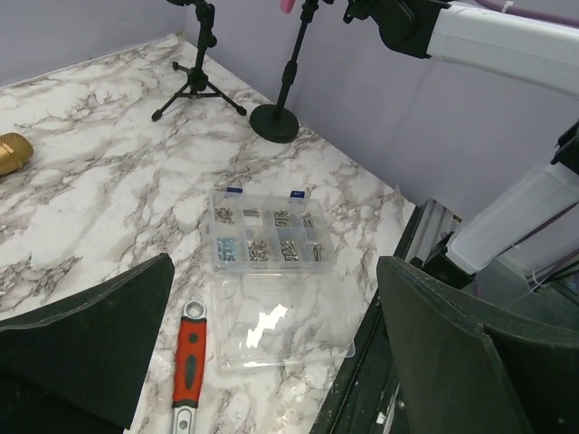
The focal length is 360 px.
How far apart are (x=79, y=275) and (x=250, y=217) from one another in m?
0.260

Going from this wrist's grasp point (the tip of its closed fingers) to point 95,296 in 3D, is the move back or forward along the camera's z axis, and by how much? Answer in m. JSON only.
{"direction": "back", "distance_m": 0.051}

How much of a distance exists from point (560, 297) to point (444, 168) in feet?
1.329

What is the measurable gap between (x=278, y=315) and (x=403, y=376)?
42.3 cm

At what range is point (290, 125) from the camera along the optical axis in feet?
2.592

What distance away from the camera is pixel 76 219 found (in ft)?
1.632

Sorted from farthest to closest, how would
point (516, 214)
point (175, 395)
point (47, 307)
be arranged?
point (516, 214), point (175, 395), point (47, 307)

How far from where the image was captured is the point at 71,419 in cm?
8.0

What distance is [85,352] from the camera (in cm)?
8.5

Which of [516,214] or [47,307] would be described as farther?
[516,214]

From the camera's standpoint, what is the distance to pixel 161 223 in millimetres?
544

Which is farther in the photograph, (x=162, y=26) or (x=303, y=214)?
(x=162, y=26)

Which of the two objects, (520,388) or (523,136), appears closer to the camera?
(520,388)

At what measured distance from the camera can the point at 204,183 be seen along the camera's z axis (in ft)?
2.042

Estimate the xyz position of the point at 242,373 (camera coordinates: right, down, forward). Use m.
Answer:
(-0.064, 0.199, 0.460)

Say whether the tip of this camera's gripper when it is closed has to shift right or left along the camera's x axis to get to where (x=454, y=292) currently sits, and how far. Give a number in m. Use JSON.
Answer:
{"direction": "right", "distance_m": 0.053}

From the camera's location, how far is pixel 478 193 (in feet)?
2.549

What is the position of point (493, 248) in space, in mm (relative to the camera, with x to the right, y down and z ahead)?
(273, 36, 477)

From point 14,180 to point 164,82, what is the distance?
36.0 centimetres

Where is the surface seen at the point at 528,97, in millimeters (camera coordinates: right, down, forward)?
(428, -224, 633)

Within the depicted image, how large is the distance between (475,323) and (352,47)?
2.489 feet

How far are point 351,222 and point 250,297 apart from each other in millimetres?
274

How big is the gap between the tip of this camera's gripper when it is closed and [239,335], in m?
0.371

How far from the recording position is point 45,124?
1.878ft

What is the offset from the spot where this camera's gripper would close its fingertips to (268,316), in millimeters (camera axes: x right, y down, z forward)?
(-28, 120, 372)

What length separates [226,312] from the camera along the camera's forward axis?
1.640 feet

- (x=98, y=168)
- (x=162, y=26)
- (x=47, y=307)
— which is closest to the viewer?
(x=47, y=307)
